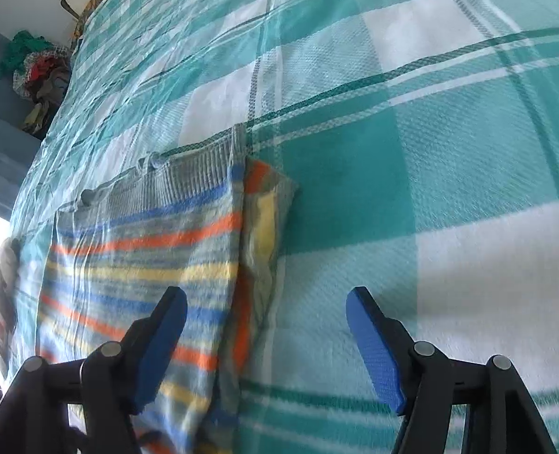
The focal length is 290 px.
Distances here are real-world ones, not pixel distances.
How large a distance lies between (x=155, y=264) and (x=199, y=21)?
1.350ft

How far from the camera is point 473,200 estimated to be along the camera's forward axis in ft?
0.343

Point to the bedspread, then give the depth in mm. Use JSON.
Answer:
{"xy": [470, 129], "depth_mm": 111}

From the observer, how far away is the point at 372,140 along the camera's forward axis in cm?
14.3

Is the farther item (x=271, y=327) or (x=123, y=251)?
(x=123, y=251)

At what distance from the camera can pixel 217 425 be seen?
0.446 ft

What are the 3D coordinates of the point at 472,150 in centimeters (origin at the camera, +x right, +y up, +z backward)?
(9.0, 3.4, -10.9)

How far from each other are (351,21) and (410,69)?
81 mm

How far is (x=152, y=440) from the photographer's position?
148 millimetres

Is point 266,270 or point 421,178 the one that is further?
point 266,270

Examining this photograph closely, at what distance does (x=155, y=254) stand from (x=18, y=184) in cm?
204.5

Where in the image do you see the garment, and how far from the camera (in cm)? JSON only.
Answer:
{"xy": [147, 250], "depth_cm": 21.1}

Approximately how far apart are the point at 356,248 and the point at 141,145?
257 millimetres

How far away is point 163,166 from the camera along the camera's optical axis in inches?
8.75

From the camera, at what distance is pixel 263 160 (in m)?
0.179

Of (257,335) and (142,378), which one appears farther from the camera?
(257,335)

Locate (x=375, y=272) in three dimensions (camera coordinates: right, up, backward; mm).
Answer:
(43, -21, -125)

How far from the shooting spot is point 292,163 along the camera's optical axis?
0.168 m

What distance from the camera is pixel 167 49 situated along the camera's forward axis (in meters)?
0.395
